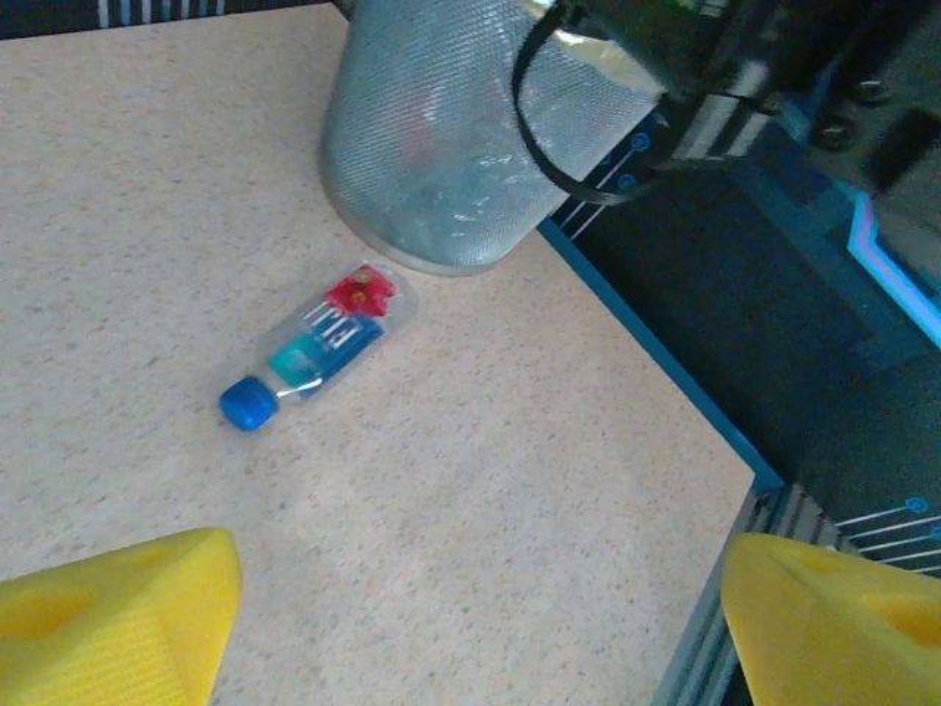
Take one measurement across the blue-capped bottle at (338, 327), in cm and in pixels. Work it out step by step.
Physical size ≈ 16.0 cm
Opposite edges: (228, 418), (401, 276)
Size in pixels = √((401 - 228)² + (418 - 276)²) = 224 px
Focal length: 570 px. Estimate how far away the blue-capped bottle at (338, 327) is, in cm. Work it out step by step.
Depth = focal length · physical size / size in pixels = 570 · 16.0 / 224 = 40.7 cm
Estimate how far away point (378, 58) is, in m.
0.384
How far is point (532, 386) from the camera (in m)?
0.518
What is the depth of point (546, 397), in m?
0.519
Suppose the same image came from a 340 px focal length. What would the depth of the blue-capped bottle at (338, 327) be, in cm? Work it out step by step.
Depth = focal length · physical size / size in pixels = 340 · 16.0 / 224 = 24.3 cm
